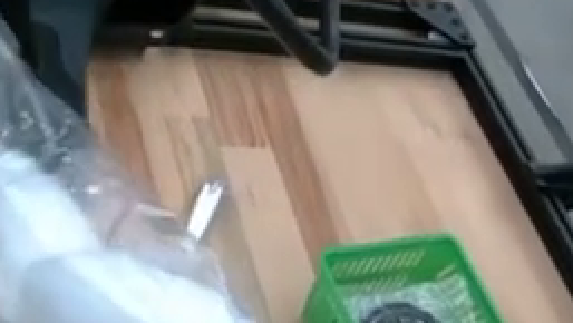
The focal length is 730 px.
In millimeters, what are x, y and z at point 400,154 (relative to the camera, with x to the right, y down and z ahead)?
(92, -4, 629)

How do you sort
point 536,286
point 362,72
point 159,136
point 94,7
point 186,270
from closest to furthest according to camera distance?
point 186,270
point 94,7
point 159,136
point 536,286
point 362,72

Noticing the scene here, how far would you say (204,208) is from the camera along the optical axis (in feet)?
1.620

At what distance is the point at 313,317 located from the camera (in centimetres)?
46.2

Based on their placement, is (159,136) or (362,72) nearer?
(159,136)

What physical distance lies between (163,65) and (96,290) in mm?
504

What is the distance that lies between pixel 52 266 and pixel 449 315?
1.341 ft

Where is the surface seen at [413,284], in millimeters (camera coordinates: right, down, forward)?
(82, 81, 486)

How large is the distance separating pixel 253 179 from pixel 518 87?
7.233 ft

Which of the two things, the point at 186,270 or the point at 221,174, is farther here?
the point at 221,174

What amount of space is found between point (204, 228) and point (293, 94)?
18.3cm

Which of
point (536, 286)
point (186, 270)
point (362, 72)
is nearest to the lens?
point (186, 270)

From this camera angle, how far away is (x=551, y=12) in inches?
119.14

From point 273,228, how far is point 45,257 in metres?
0.424

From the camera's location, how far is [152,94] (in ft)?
1.827

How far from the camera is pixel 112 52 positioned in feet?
1.870

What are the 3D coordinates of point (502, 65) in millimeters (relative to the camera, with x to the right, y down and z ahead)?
(714, -311, 2639)

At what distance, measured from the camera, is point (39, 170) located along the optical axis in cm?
10.7

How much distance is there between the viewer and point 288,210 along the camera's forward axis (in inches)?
21.09

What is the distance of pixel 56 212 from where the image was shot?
103 mm

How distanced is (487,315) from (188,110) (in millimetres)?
260

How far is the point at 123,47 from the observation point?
57.8cm

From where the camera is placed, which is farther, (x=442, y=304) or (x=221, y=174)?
(x=221, y=174)
